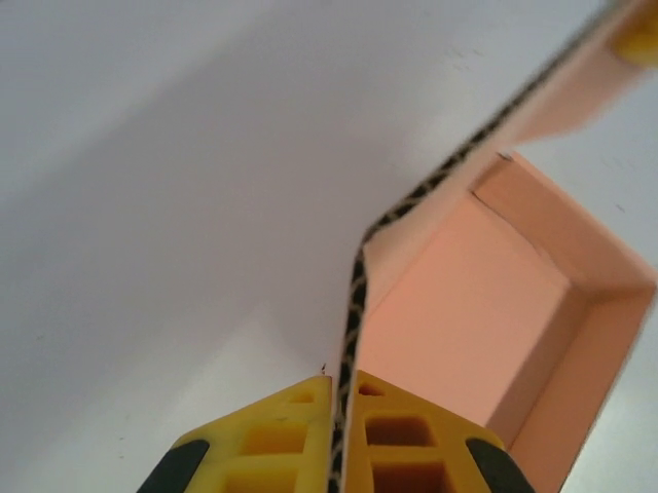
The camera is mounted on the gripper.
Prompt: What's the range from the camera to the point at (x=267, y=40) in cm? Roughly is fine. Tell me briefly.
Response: Roughly 30 centimetres from the viewpoint.

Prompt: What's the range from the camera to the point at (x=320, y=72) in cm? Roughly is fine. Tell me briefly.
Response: Around 30 centimetres.

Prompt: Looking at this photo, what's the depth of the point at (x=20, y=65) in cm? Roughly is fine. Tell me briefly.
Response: Roughly 27 centimetres.

